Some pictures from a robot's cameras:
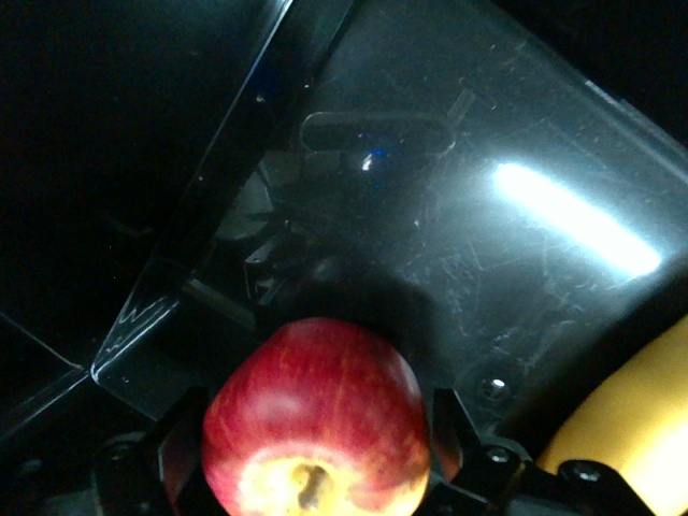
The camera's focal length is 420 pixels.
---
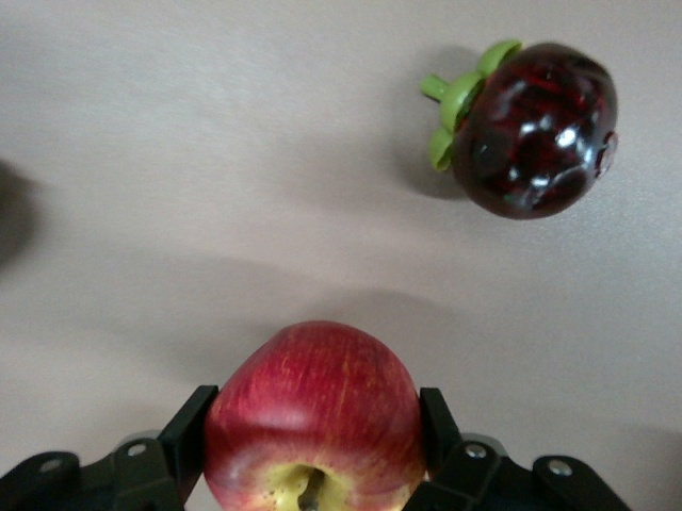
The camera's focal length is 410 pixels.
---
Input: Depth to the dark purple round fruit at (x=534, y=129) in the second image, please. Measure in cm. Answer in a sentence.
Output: The dark purple round fruit at (x=534, y=129) in the second image is at a depth of 13.5 cm.
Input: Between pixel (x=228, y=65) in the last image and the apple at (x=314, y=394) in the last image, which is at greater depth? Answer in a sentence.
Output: Comparing pixel (x=228, y=65) in the last image with the apple at (x=314, y=394) in the last image, the object at greater depth is pixel (x=228, y=65) in the last image.
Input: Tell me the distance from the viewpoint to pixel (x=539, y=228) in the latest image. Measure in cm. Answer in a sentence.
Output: Seen from the camera, pixel (x=539, y=228) in the latest image lies at a depth of 19.6 cm.
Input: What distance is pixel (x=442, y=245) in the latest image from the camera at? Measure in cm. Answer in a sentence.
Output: The z-distance from the camera to pixel (x=442, y=245) in the latest image is 19.8 cm.
